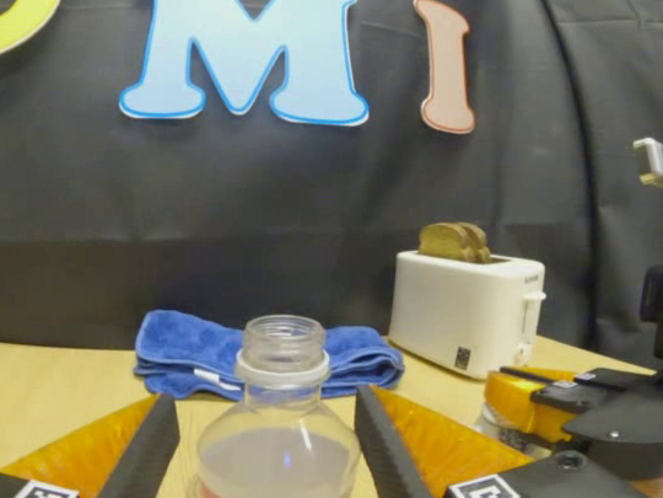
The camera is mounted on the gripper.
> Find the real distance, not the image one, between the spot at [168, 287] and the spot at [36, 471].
About 0.462 metres
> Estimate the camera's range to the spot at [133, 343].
About 0.507 metres
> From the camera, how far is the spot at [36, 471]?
About 0.069 metres
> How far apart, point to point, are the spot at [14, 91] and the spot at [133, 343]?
About 0.464 metres
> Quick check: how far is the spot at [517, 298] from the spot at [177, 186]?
About 0.489 metres
